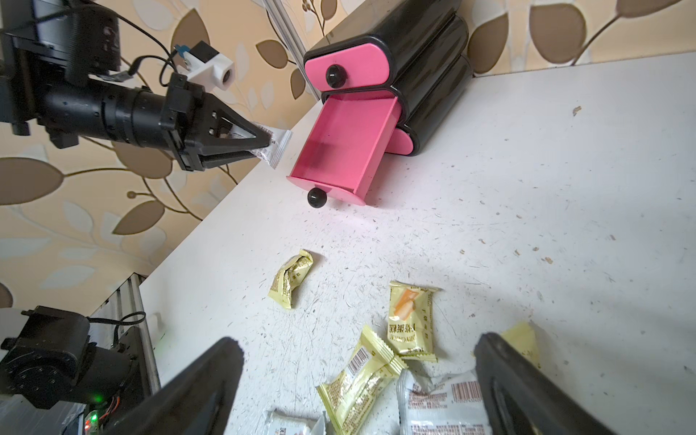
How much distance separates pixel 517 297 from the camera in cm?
22.6

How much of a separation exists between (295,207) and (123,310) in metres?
0.452

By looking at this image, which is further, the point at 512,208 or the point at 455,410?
the point at 512,208

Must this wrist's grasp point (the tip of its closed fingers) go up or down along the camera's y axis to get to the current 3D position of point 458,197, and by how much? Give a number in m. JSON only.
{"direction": "up", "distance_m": 0.070}

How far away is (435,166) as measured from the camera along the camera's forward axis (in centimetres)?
37.7

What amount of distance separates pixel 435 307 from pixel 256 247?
337 millimetres

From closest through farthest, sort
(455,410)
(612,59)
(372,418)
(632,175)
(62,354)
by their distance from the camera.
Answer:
(455,410) → (372,418) → (632,175) → (62,354) → (612,59)

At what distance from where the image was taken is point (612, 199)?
240 millimetres

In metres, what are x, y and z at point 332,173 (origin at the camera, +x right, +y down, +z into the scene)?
(-0.032, -0.061, 0.394)

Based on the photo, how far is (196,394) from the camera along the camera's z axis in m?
0.076

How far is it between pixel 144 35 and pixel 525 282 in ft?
2.644

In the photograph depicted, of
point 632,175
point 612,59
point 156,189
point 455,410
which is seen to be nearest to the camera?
point 455,410

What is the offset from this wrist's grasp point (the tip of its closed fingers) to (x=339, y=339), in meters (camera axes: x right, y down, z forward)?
(-0.015, 0.083, 0.181)

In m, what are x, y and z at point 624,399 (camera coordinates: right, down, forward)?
(0.184, 0.117, 0.164)

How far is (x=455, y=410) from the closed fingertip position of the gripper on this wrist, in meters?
0.149

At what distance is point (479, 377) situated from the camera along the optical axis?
0.100 meters

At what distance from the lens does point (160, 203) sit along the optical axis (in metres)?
0.620

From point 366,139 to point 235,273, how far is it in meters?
0.319

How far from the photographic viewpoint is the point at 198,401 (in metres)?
0.077

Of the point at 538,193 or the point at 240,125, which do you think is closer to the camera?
the point at 538,193

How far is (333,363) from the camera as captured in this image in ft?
0.865

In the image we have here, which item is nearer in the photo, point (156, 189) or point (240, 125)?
point (240, 125)

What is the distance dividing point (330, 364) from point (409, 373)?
0.090 metres

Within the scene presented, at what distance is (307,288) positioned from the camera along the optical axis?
0.342 metres

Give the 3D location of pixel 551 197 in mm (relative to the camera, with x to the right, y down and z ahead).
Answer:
(220, -16, 269)

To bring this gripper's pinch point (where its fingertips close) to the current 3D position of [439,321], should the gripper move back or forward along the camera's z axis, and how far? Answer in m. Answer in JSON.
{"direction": "forward", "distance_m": 0.148}

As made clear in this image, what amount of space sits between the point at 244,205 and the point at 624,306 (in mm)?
620
